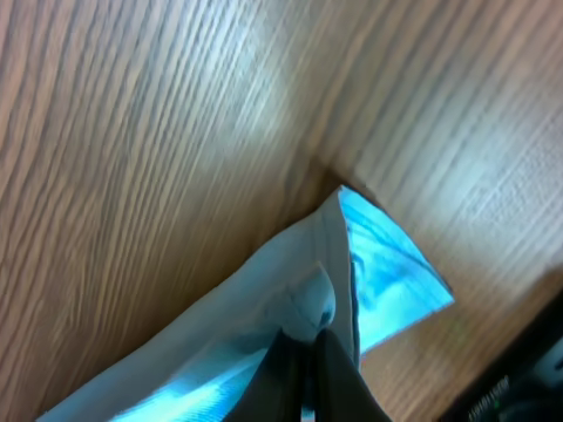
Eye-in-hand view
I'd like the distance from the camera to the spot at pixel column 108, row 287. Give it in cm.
26.8cm
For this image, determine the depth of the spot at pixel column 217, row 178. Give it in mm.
228mm
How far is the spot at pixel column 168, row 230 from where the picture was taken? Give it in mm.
246mm
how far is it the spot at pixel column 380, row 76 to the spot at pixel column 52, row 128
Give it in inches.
7.3in
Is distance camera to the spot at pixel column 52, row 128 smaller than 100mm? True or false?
false
